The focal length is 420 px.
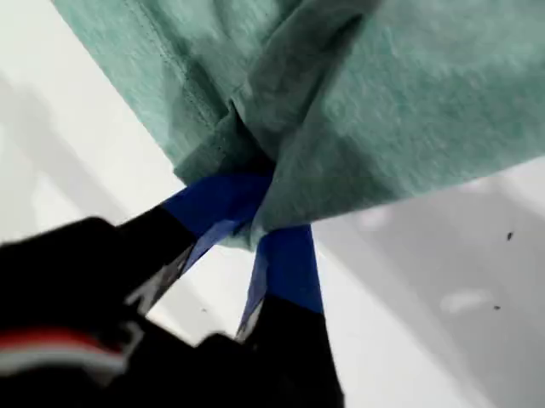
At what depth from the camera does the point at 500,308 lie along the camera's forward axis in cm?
13.1

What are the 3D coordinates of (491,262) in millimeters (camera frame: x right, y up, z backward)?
(65, -17, -124)

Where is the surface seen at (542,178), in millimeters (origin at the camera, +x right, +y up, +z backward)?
(69, 6, -106)

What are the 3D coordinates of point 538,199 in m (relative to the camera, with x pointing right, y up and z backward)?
(0.070, 0.001, -0.109)

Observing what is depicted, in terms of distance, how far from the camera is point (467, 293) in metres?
0.133

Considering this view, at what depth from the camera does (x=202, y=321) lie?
226 millimetres

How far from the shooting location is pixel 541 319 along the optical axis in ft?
0.416

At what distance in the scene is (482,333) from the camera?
139 millimetres

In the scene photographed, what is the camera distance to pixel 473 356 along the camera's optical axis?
146 millimetres

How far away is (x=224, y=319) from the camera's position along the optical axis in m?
0.215

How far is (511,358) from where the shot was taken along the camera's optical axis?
0.139 metres

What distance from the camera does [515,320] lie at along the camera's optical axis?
13.1cm
